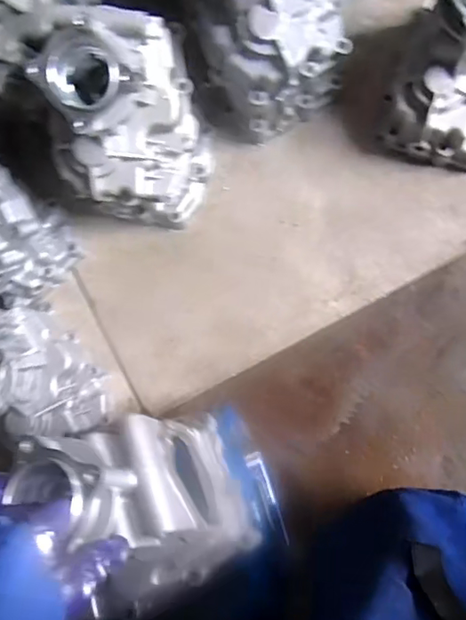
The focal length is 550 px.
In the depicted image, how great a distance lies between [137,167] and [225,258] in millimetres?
191

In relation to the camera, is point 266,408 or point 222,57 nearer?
point 222,57

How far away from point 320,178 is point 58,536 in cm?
66.5

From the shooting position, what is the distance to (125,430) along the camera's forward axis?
1.585 ft

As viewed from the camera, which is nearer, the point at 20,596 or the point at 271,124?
the point at 20,596

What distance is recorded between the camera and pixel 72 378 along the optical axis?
0.864 metres

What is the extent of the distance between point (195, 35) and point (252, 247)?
0.301 m

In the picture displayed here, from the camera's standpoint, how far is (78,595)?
0.380m

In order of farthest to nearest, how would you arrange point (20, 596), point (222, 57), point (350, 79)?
point (350, 79) → point (222, 57) → point (20, 596)

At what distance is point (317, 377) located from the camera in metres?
0.855

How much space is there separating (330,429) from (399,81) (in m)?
0.517

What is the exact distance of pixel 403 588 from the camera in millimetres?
427

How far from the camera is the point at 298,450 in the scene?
84.4cm

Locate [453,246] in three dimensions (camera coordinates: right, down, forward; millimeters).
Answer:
(328, -92, 827)

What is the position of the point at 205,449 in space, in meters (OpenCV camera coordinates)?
(-0.029, 0.151, 0.581)

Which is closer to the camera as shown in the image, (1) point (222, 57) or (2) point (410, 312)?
(1) point (222, 57)

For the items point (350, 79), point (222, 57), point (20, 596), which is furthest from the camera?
point (350, 79)

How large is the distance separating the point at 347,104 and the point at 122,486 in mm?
663

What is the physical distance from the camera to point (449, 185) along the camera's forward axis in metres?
0.847

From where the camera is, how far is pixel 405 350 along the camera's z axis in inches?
33.10

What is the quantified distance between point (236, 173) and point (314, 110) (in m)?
0.150

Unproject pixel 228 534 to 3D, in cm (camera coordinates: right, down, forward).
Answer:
(-0.5, 22.8, 53.7)

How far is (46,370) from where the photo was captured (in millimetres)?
843
